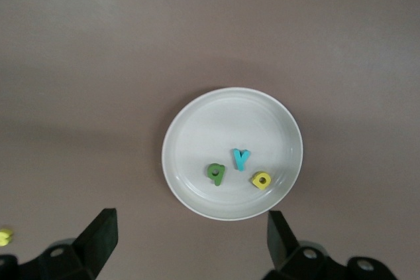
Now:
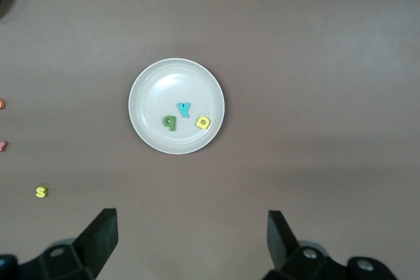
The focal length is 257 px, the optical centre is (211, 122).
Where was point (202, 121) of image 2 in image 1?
[261, 179]
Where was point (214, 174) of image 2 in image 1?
[258, 245]
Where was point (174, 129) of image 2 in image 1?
[219, 184]
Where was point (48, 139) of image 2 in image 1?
[25, 167]
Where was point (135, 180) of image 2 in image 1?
[148, 239]
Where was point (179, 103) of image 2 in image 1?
[235, 149]
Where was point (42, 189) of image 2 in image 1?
[5, 234]
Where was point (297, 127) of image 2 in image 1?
[378, 203]
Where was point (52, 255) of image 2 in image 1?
on the gripper
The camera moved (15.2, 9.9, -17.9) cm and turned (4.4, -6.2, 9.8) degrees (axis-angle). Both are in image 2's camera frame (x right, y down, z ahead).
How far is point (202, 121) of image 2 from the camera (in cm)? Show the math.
Match in image 1: (261, 179)
Lens distortion: small
Without the rotation = (261, 179) rotated by (-4.4, 6.2, -9.8) degrees = (303, 190)
Shift in x = 303 - 202 = 101 px
Pixels from centre = 303 - 211 = 92 px
Depth = (focal length * move right - pixels from centre * move ahead) / shift = (257 * 15.2 - 92 * (-17.9)) / 101 = (3906.4 - (-1646.8)) / 101 = 5553.2 / 101 = 55.0 cm
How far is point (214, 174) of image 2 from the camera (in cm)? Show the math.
Match in image 1: (258, 245)
Lens distortion: small
Without the rotation = (258, 245) rotated by (-4.4, 6.2, -9.8) degrees = (314, 261)
Shift in x = 314 - 214 = 100 px
Pixels from centre = 314 - 211 = 103 px
Depth = (focal length * move right - pixels from centre * move ahead) / shift = (257 * 15.2 - 103 * (-17.9)) / 100 = (3906.4 - (-1843.7)) / 100 = 5750.1 / 100 = 57.5 cm
